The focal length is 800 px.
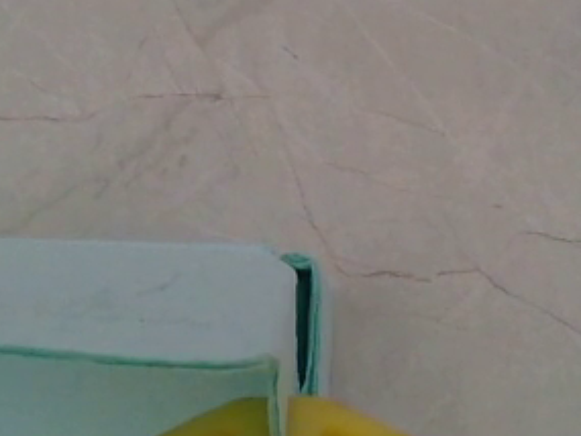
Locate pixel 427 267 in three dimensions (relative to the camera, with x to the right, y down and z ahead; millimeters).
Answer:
(35, 13, 210)

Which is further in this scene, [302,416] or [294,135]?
[294,135]

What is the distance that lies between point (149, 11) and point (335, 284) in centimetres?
9.3

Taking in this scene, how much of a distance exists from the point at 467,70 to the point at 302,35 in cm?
4.6

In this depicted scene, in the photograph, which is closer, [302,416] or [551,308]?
[302,416]

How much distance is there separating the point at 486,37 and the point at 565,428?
0.102 metres

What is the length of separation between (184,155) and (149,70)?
0.027 m

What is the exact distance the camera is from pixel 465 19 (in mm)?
216

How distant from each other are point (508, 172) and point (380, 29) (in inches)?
2.03

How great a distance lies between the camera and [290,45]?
8.63 inches

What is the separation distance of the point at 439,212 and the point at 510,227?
0.061ft

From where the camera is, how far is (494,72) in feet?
0.701

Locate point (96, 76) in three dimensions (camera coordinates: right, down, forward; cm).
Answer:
(-5.5, -4.0, 22.3)

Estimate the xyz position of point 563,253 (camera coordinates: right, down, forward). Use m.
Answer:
(0.070, 0.009, 0.208)

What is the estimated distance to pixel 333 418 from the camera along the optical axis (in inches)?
3.44

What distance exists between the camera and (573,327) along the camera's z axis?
206 millimetres

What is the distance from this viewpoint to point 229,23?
221 mm

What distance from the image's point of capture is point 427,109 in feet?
0.703

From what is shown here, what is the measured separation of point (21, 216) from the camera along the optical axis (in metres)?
0.221

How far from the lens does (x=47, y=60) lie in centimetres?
22.5
